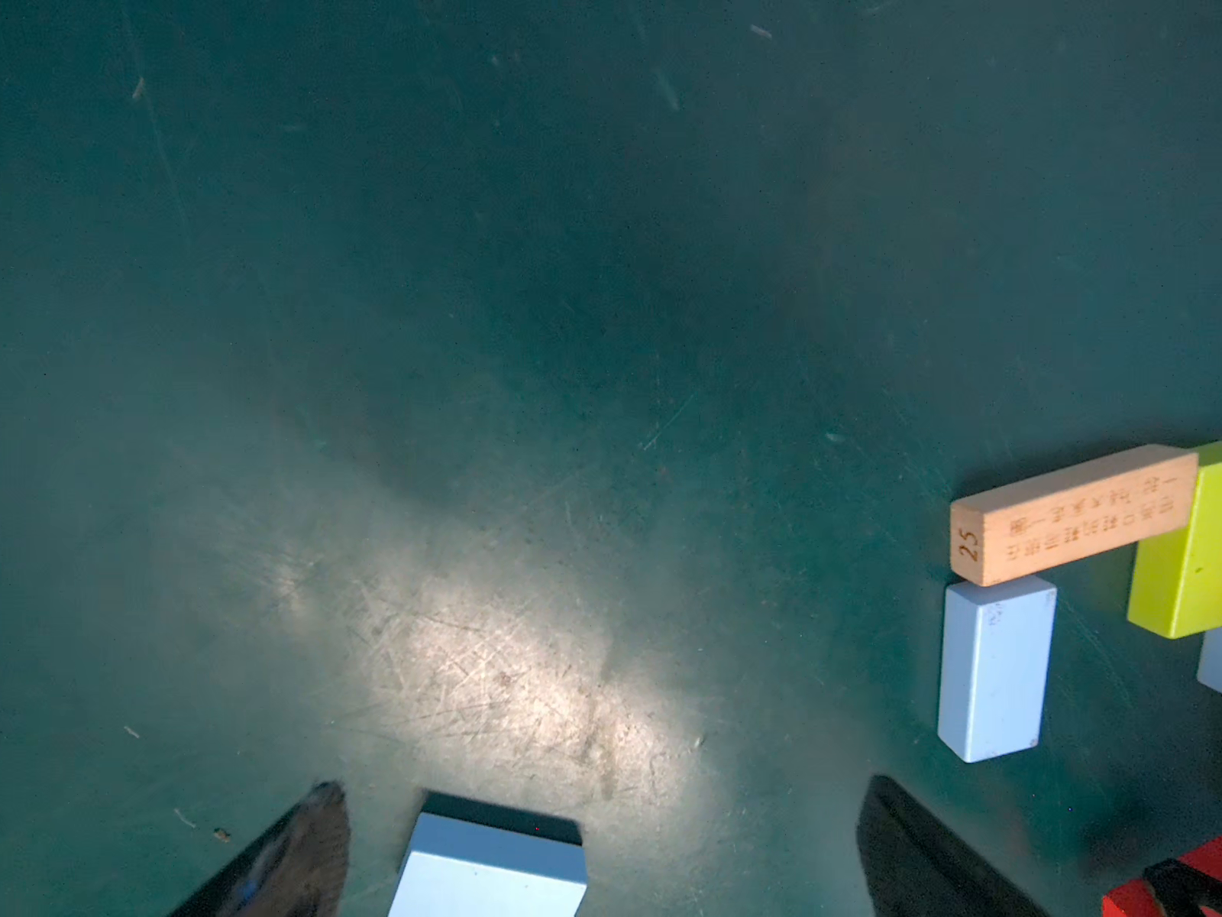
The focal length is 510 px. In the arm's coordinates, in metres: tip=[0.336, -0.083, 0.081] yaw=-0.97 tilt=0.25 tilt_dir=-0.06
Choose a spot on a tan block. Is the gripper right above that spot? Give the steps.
Tan block: pixel (1037, 523)
Where the gripper would land: (574, 589)
Error right in the picture ≈ 0.145 m
Error up in the picture ≈ 0.017 m
Picture right, in the arm's axes = (cos(yaw), sin(yaw)) = (cos(-0.97), sin(-0.97)) = (0.565, -0.825)
Picture up, in the arm's axes = (-sin(yaw), cos(yaw)) = (0.825, 0.565)
Move = error right × picture right + error up × picture up = 0.145 × (0.565, -0.825) + 0.017 × (0.825, 0.565) = (0.096, -0.110) m
Target = tip + move = (0.336, -0.083) + (0.096, -0.110) = (0.432, -0.193) m
Length of the move = √(0.096² + (-0.110)²) = 0.146 m
Lined up (within 0.02 m)? 0.146 ≥ 0.02, so no
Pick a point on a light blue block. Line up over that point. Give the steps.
Light blue block: pixel (997, 619)
Where the gripper would land: (574, 589)
Error right in the picture ≈ 0.138 m
Error up in the picture ≈ -0.013 m
Picture right, in the arm's axes = (cos(yaw), sin(yaw)) = (cos(-0.97), sin(-0.97)) = (0.565, -0.825)
Picture up, in the arm's axes = (-sin(yaw), cos(yaw)) = (0.825, 0.565)
Move = error right × picture right + error up × picture up = 0.138 × (0.565, -0.825) + (-0.013) × (0.825, 0.565) = (0.067, -0.121) m
Target = tip + move = (0.336, -0.083) + (0.067, -0.121) = (0.403, -0.204) m
Length of the move = √(0.067² + (-0.121)²) = 0.138 m
Lined up already (within 0.02 m)? 0.138 ≥ 0.02, so no
